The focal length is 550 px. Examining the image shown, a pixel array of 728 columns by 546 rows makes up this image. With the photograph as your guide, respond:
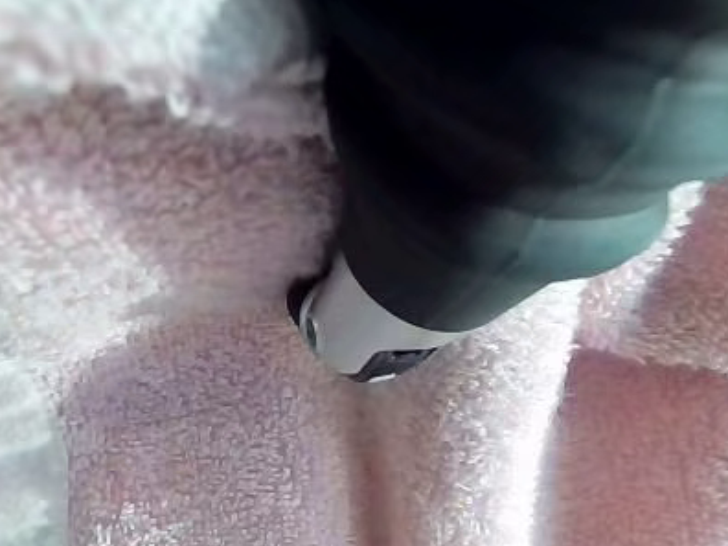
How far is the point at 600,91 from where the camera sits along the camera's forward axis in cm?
6.2

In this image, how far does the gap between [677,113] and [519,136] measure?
0.018 m

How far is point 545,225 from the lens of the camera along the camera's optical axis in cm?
7.7

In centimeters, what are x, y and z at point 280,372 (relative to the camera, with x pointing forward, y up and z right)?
(11.3, -2.0, -1.7)

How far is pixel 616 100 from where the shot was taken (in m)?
0.062

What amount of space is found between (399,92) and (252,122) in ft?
0.087

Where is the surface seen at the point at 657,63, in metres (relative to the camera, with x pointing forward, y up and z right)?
(0.058, 0.022, 0.031)

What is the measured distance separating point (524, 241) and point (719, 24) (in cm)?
3.5

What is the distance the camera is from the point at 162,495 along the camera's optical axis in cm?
11.4

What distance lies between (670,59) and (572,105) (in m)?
0.010

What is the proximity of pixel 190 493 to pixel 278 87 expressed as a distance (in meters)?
0.083

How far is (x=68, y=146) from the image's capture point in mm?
88

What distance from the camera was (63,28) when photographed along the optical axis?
0.231 ft

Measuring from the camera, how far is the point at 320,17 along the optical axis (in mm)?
74

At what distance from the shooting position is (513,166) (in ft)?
0.231

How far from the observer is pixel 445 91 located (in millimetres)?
66

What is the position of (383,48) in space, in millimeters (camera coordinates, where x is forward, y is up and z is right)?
(67, 27, 2)
